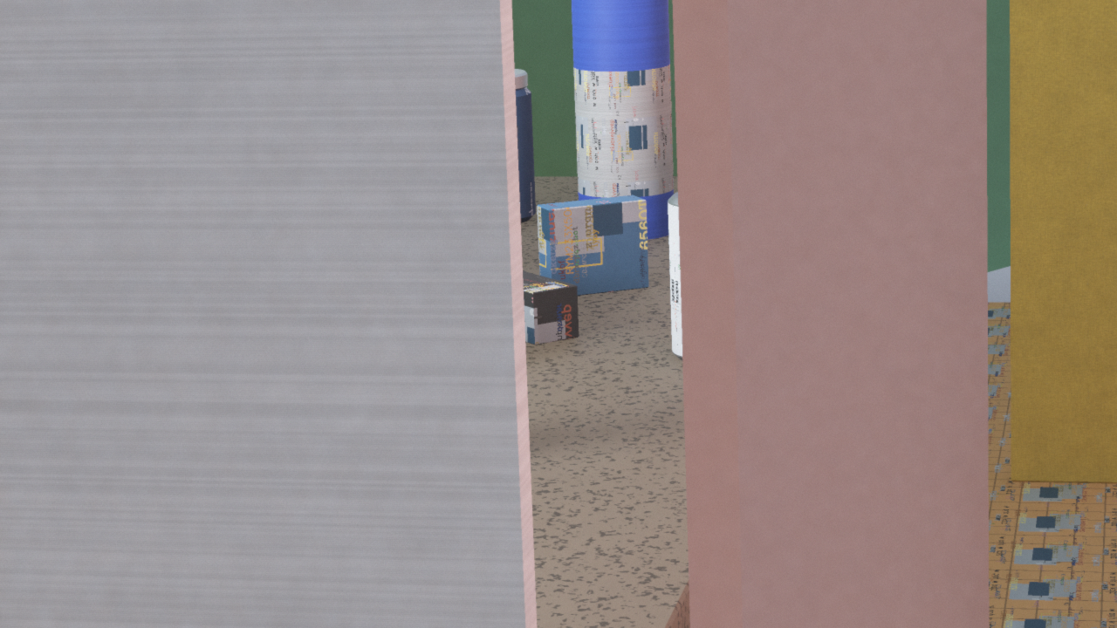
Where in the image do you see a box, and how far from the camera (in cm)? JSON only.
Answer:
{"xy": [595, 243], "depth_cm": 229.9}

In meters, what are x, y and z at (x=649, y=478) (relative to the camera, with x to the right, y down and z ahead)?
(0.057, 0.103, 1.749)

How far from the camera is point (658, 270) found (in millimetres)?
2393

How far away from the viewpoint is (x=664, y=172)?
2536 millimetres

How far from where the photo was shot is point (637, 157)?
251.7 centimetres

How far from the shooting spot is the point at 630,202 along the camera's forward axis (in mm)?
2304

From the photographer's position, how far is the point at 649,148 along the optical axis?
2520 millimetres

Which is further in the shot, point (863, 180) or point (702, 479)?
point (863, 180)

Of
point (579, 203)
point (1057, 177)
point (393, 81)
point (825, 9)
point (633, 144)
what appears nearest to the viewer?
point (393, 81)

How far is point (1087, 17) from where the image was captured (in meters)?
4.932

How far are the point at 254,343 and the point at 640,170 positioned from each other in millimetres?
1473

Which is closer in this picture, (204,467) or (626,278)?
(204,467)

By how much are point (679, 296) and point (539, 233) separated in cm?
28.7

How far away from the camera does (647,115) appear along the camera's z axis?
2513 millimetres

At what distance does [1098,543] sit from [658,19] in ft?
8.142

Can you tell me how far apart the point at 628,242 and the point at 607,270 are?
0.097ft

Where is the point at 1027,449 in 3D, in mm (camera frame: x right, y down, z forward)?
(862, 249, 5120)

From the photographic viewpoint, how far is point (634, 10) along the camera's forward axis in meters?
2.489
